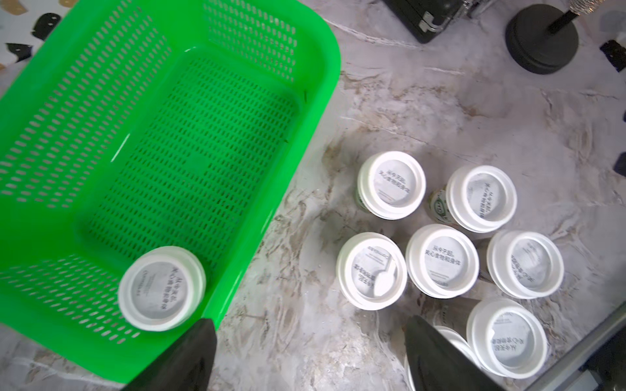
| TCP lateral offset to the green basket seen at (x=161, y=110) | 8in to the left |
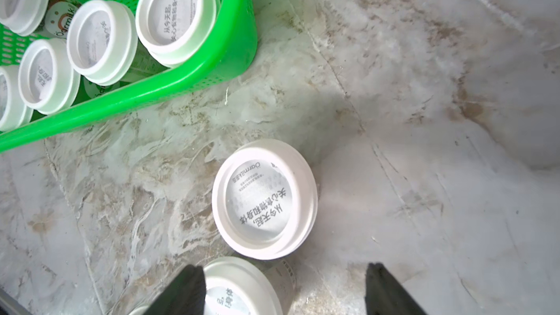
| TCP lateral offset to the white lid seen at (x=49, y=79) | 9in to the left |
